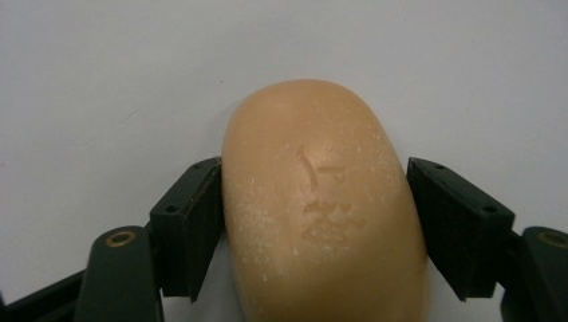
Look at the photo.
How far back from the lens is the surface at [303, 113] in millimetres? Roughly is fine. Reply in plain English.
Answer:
The surface at [303, 113] sits 81 mm from the camera.
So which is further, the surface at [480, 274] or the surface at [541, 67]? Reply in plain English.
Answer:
Comparing the surface at [480, 274] with the surface at [541, 67], the object at greater depth is the surface at [541, 67].
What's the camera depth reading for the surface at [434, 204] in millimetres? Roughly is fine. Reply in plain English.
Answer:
The surface at [434, 204] is at a depth of 79 mm.
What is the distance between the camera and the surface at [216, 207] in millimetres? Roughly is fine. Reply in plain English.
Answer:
The depth of the surface at [216, 207] is 83 mm.
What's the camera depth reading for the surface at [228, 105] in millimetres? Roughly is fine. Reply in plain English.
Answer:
The picture puts the surface at [228, 105] at a depth of 121 mm.
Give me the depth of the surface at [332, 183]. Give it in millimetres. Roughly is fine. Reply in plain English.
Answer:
The distance between the lens and the surface at [332, 183] is 71 mm.
